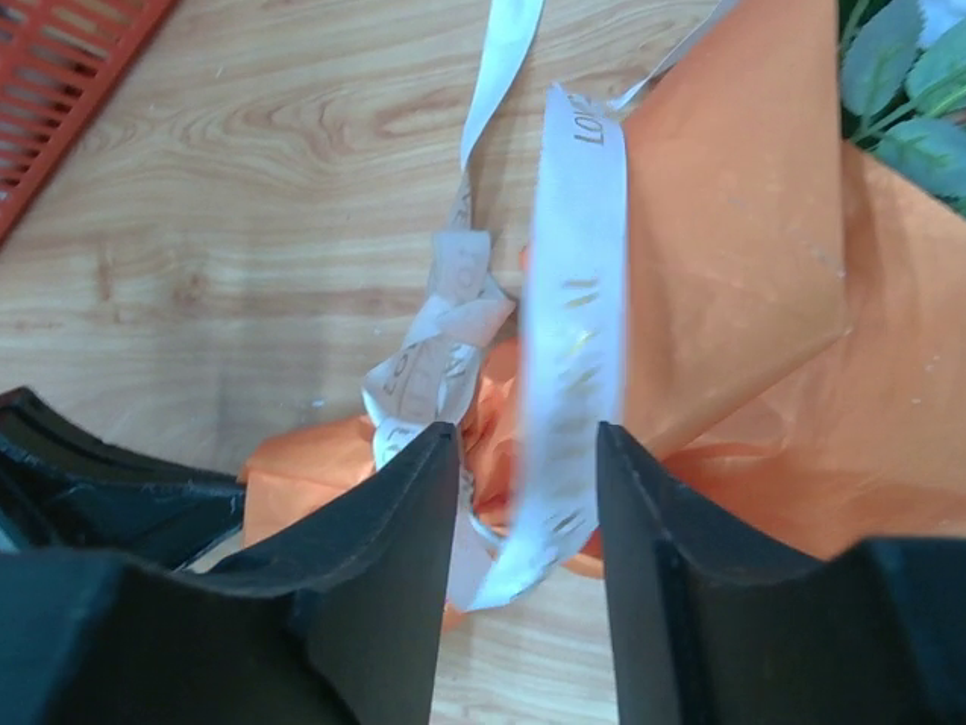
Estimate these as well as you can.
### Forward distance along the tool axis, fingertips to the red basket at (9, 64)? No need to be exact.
About 29 cm.

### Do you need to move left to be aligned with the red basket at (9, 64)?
Yes.

